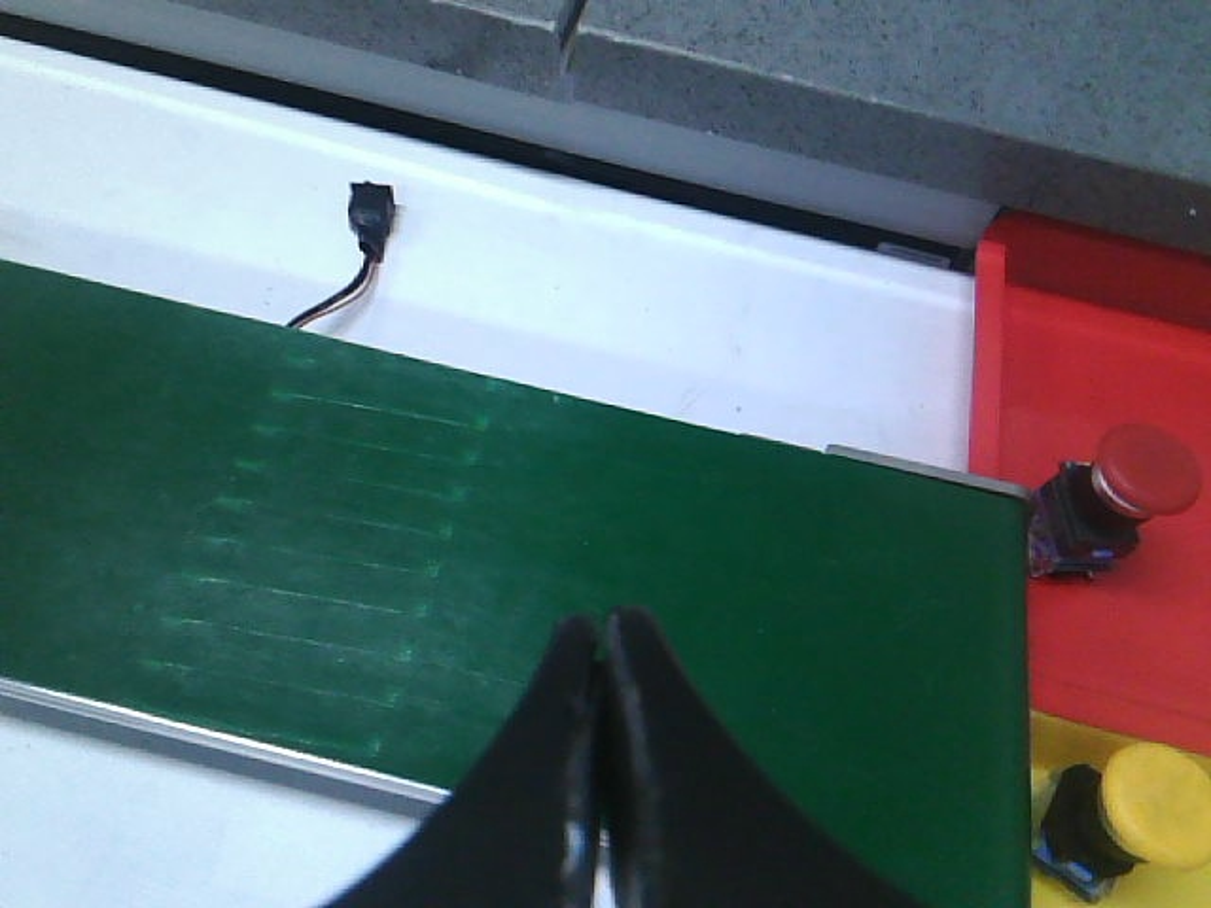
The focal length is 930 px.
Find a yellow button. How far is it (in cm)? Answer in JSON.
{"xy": [1157, 799], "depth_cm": 28.8}
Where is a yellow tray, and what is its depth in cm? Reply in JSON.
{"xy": [1066, 738], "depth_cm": 34.9}
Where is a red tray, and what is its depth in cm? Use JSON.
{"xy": [1077, 320], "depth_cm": 47.8}
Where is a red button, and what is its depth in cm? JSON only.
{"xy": [1145, 471], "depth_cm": 34.4}
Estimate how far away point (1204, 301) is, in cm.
46.6
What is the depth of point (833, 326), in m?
0.465
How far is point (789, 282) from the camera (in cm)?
47.7
